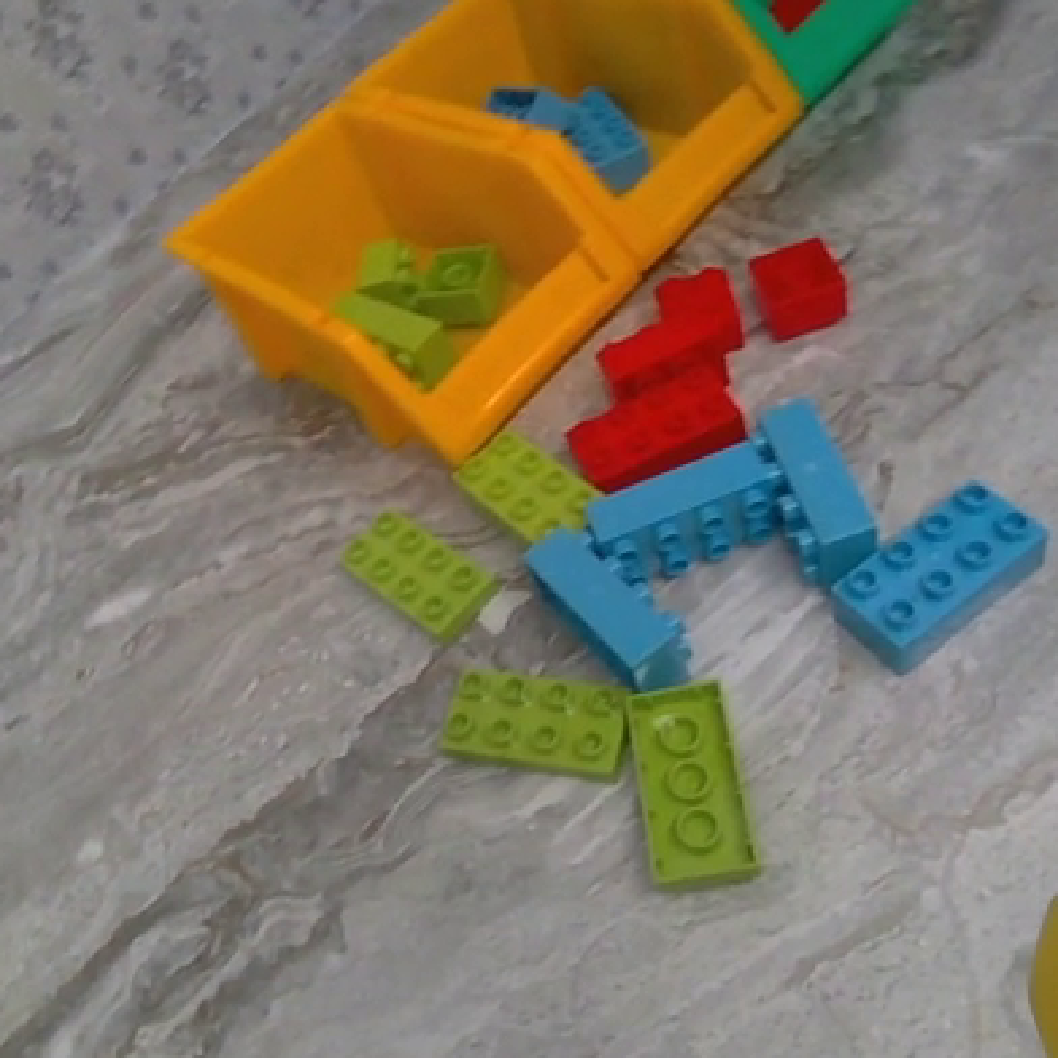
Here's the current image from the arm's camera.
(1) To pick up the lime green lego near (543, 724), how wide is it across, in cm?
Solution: Approx. 3.1 centimeters.
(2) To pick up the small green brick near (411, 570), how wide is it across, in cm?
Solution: Approx. 3.0 centimeters.
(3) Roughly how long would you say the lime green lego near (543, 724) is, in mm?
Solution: Approx. 62 millimeters.
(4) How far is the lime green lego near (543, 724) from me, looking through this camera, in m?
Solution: Approx. 0.355 meters.
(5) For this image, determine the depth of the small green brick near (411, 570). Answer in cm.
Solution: Approx. 41.7 centimeters.
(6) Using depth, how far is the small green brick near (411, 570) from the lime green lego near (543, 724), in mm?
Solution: Approx. 94 millimeters.
